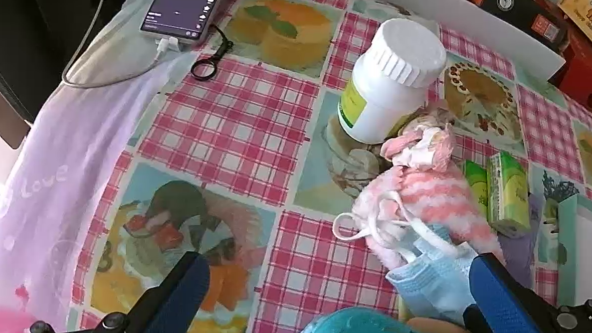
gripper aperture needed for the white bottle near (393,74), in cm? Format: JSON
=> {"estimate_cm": 5.6}
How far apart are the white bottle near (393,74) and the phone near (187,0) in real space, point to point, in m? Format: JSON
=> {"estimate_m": 0.232}
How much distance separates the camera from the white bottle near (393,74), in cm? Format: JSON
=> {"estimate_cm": 18.6}
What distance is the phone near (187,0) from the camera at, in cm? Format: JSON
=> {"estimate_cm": 25.6}
